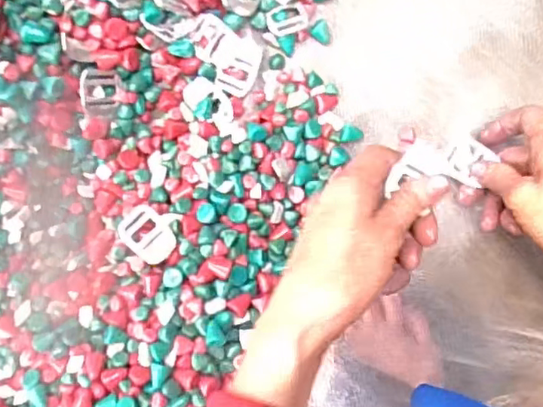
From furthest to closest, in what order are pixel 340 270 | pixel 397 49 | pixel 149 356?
pixel 397 49, pixel 149 356, pixel 340 270

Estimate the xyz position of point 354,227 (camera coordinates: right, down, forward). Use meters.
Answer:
(0.042, 0.012, 0.302)

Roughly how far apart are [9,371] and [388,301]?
0.901ft

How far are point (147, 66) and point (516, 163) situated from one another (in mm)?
267

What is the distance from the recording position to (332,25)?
44.6 centimetres

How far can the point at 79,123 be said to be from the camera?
42.2cm

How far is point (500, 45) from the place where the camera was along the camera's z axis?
1.465ft

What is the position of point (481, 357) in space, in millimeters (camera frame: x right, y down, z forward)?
(145, 107, 414)

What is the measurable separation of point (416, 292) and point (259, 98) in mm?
184

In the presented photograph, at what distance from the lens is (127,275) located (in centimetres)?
41.7

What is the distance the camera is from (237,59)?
42.4 cm

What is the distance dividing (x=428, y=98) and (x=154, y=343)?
273 mm

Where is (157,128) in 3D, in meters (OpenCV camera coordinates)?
(-0.085, -0.056, 0.439)

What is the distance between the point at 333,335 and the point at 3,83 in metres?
0.270

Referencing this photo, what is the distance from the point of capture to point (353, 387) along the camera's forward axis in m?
0.394

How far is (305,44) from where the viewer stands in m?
0.444

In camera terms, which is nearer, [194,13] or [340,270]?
[340,270]

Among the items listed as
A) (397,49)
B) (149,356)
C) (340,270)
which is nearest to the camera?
(340,270)

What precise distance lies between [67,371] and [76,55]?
0.710 feet

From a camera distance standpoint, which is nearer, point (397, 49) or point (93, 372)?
point (93, 372)

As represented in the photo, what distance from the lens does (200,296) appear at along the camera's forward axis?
40.3cm

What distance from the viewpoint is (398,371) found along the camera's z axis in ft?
1.370
